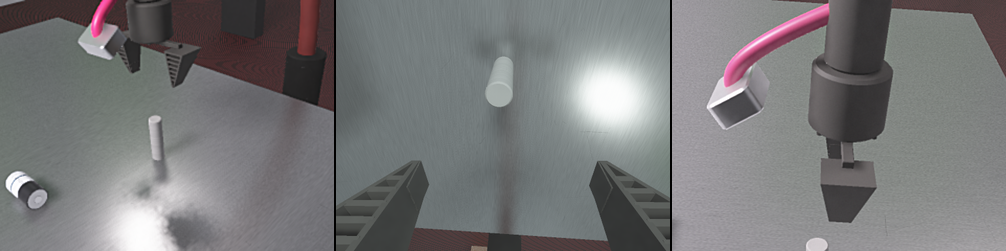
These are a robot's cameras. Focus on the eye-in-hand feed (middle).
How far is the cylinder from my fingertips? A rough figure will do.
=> 7 cm.
